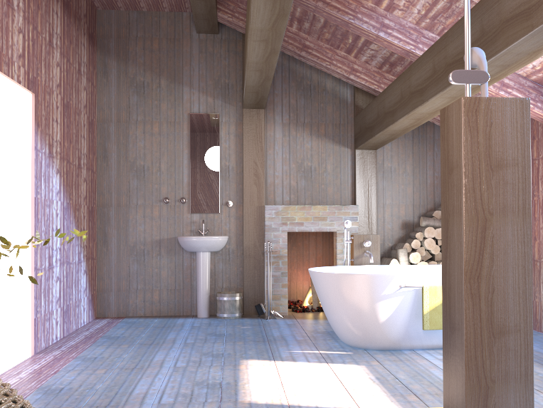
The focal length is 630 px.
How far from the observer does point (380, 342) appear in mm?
5101

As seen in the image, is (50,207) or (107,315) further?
(107,315)

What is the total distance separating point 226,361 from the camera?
484 centimetres

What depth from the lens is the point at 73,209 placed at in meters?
6.52

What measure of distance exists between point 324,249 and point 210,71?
9.59 ft

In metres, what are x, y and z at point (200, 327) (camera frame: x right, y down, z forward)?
(-0.74, 1.28, 6.59)

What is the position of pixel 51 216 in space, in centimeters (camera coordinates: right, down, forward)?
(-197, 12, 578)

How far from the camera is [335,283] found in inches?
201

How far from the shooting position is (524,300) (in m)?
2.23

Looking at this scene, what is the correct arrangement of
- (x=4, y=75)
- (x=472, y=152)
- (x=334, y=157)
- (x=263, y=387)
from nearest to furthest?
(x=472, y=152) < (x=263, y=387) < (x=4, y=75) < (x=334, y=157)

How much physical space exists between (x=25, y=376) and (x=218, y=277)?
331 cm

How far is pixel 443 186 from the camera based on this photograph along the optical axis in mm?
2452

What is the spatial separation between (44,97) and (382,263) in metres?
4.15

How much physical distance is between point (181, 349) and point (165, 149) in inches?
117

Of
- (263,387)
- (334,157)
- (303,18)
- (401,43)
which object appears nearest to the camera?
(263,387)

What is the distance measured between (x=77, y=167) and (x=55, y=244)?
3.62 feet

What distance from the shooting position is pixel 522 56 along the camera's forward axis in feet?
11.6

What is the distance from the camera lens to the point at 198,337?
5933 mm

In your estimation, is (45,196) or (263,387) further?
(45,196)

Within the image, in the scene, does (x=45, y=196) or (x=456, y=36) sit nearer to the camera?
(x=456, y=36)

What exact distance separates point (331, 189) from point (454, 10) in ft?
10.3

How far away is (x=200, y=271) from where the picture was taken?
7331 millimetres

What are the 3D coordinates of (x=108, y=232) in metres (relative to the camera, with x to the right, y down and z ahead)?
(-1.92, 0.34, 7.54)
